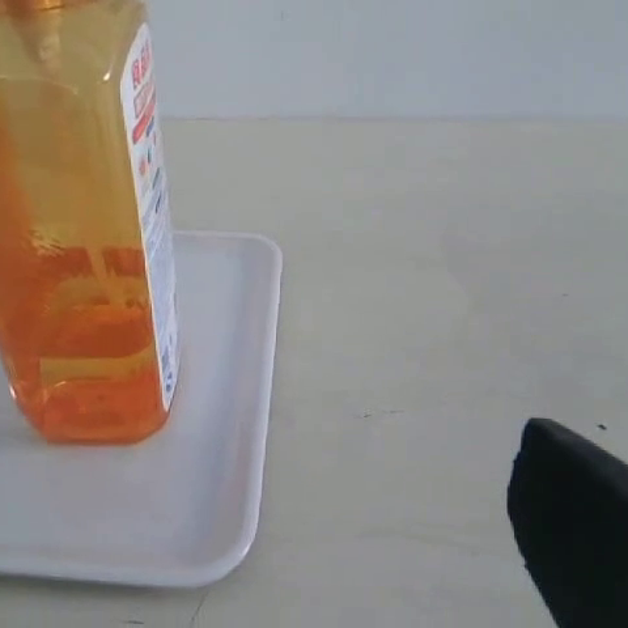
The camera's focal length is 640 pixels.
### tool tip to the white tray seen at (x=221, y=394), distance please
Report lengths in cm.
23.8 cm

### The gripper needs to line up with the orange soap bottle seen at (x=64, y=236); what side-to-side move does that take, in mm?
left by 74 mm

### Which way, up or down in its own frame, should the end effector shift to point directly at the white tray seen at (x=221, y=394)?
down

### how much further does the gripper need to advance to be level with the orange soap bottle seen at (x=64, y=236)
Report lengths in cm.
14.5 cm

